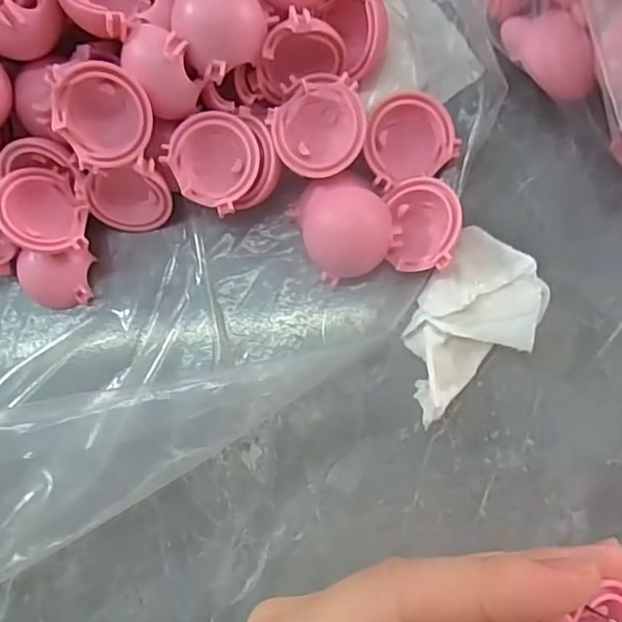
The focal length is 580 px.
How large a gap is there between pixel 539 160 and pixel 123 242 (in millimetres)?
150

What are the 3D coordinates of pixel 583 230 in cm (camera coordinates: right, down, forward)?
(9.0, -2.6, 20.3)

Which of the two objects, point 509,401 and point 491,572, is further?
point 509,401

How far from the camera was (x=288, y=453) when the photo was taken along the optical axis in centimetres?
19.9

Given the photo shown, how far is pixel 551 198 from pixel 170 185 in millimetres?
129

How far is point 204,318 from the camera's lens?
20.4 cm

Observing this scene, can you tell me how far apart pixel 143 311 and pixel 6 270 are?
2.06 inches

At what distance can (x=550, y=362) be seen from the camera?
196 mm

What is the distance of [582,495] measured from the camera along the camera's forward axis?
0.19 meters

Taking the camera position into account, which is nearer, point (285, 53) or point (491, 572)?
point (491, 572)

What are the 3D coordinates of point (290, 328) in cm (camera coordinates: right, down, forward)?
(-0.7, 0.6, 20.7)

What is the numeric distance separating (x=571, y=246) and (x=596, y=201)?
18 mm

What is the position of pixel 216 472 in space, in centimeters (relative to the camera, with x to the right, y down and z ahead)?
(-3.4, 5.8, 19.9)

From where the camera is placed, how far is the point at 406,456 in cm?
19.6

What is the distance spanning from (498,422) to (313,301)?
0.248ft

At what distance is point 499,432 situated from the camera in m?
0.20

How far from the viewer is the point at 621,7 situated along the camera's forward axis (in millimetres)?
170

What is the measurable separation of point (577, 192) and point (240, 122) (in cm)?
11.5

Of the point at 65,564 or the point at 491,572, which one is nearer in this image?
the point at 491,572

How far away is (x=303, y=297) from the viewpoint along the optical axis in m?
0.21

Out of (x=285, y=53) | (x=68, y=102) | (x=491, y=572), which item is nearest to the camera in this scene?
(x=491, y=572)

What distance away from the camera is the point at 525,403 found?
195 millimetres

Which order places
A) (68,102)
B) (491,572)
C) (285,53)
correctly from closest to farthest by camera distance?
(491,572)
(68,102)
(285,53)
